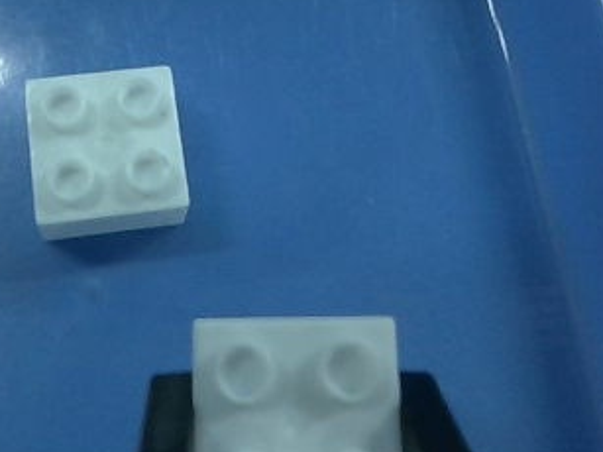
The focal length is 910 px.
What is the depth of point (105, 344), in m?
0.20
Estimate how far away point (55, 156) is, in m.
0.19
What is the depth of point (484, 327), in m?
0.21
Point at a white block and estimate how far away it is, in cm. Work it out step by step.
Position in the image: (295, 395)
Edges: (195, 429), (399, 429)
Apparent span = 399 − 195 = 204 px
Real span ≈ 3.2 cm
Distance from the camera = focal length × real span / apparent span = 910 × 3.2 / 204 = 14.3 cm
